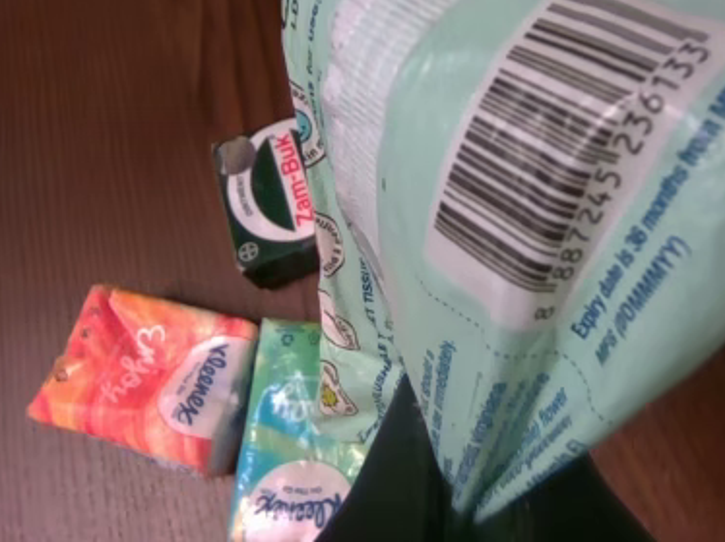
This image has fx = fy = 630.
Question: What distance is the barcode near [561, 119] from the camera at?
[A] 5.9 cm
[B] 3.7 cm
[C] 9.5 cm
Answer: A

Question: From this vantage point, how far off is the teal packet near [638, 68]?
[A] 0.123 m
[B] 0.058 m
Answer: B

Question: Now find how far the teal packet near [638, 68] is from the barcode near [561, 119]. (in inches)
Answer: 0.3 in.

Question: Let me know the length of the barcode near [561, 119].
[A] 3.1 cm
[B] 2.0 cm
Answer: A

